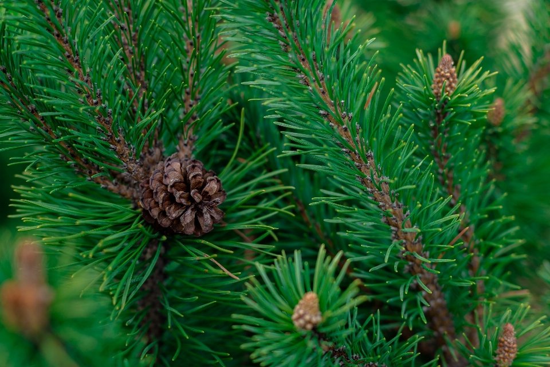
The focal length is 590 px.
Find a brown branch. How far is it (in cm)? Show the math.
Pixel: (381, 196)
Edges: (281, 4), (450, 362)
Span in the image = sqrt((450 - 281)^2 + (362 - 4)^2) = 396 px
Actual span ≈ 17.5 cm
Depth = focal length * actual span / span in the image = 590 * 17.5 / 396 = 26.1 cm
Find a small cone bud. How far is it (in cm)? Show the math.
Pixel: (444, 77)
Edges: (439, 100), (449, 54)
Span in the image = sqrt((449 - 439)^2 + (100 - 54)^2) = 47 px
Actual span ≈ 2.2 cm
Depth = focal length * actual span / span in the image = 590 * 2.2 / 47 = 27.6 cm
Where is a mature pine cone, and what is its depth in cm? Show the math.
Pixel: (182, 196)
Edges: (141, 184), (224, 214)
Span in the image = sqrt((224 - 141)^2 + (214 - 184)^2) = 88 px
Actual span ≈ 4.0 cm
Depth = focal length * actual span / span in the image = 590 * 4.0 / 88 = 26.8 cm
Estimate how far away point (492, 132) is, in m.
0.348
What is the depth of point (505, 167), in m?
0.365
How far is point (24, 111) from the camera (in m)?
0.257
